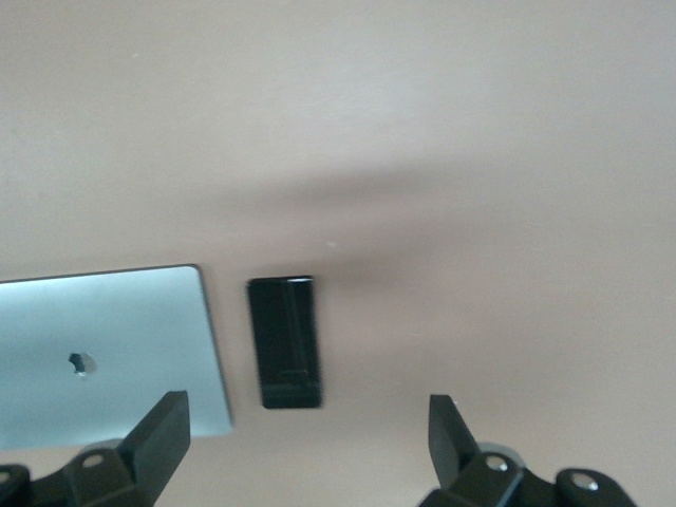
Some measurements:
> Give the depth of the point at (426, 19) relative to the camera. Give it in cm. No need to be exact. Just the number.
37
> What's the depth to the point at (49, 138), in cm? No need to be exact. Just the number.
41
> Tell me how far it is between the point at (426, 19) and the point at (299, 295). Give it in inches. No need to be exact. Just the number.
12
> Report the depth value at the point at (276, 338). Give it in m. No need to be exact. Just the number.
0.45
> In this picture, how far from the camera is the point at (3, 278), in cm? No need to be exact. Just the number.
45
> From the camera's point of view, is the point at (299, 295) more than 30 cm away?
Yes.
